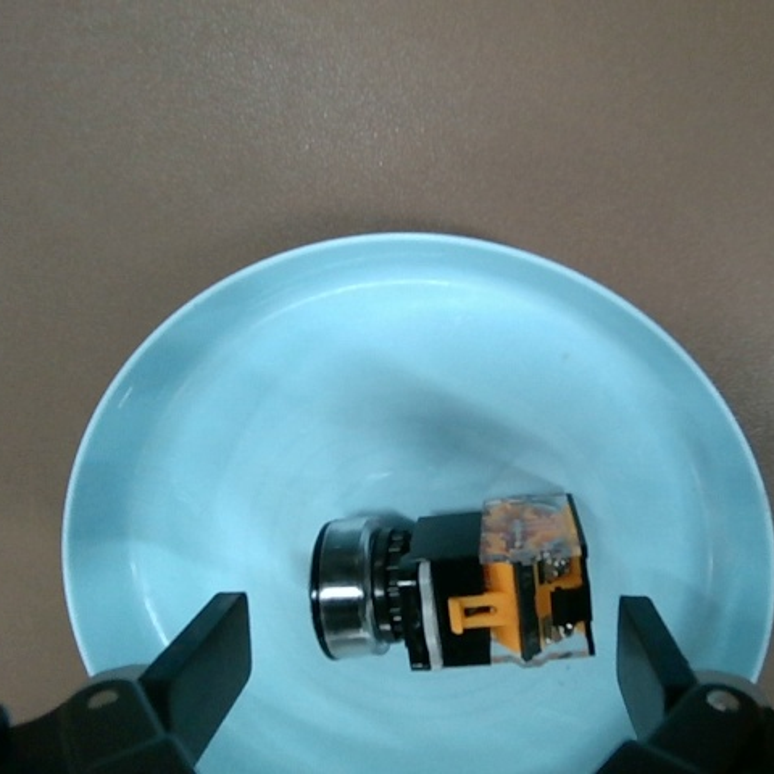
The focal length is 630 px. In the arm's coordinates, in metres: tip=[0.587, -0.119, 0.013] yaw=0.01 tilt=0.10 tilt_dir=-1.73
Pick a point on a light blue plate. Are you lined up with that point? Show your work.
Light blue plate: pixel (420, 374)
Spot straight below the gripper: (433, 630)
Error right in the picture ≈ -0.002 m
Error up in the picture ≈ 0.066 m
Picture right, in the arm's axes = (cos(yaw), sin(yaw)) = (cos(0.01), sin(0.01)) = (1.000, 0.010)
Picture up, in the arm's axes = (-sin(yaw), cos(yaw)) = (-0.010, 1.000)
Move = error right × picture right + error up × picture up = -0.002 × (1.000, 0.010) + 0.066 × (-0.010, 1.000) = (-0.003, 0.066) m
Goal = tip + move = (0.587, -0.119) + (-0.003, 0.066) = (0.584, -0.053) m
Distance to move = √((-0.003)² + 0.066²) = 0.066 m
Lined up (within 0.02 m)? 0.066 ≥ 0.02, so no
